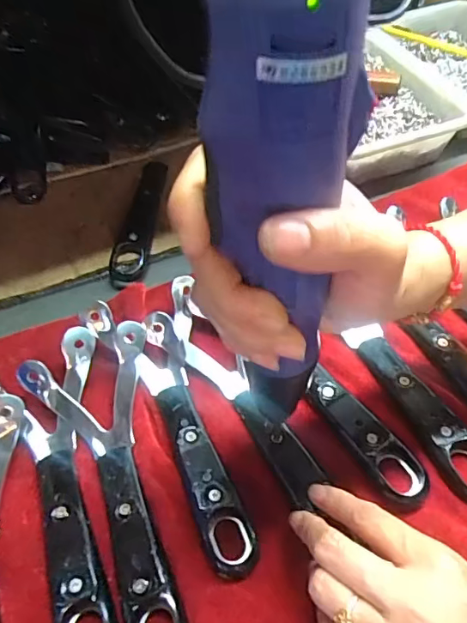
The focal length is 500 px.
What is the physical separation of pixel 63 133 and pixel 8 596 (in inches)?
16.62

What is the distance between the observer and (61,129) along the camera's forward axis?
1.690 ft

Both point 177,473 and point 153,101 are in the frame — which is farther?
point 153,101

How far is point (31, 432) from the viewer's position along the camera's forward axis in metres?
0.332

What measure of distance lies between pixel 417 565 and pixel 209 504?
0.117 meters

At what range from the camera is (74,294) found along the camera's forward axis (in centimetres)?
41.4

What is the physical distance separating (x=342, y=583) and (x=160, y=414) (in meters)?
0.159

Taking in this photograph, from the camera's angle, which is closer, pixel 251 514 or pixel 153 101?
pixel 251 514

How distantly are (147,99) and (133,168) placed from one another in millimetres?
79

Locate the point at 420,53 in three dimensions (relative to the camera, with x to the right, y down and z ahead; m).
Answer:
(0.220, -0.304, 0.585)

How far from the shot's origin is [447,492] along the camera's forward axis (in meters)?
0.299

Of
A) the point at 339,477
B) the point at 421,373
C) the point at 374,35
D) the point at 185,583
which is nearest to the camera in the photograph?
the point at 185,583

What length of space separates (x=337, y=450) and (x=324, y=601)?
101mm

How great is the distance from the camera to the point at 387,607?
0.215m

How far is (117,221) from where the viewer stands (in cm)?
44.8

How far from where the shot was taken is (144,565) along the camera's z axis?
0.271 metres

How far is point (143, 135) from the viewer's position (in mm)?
547

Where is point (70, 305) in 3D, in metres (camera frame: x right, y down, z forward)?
(-0.134, -0.005, 0.410)

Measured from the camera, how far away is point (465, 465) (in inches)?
12.29

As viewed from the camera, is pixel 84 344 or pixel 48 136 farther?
pixel 48 136

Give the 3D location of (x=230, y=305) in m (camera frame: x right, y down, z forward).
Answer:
(-0.001, -0.002, 0.191)

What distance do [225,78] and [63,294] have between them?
0.313 meters

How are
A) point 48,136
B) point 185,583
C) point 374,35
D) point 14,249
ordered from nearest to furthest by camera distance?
point 185,583
point 14,249
point 48,136
point 374,35
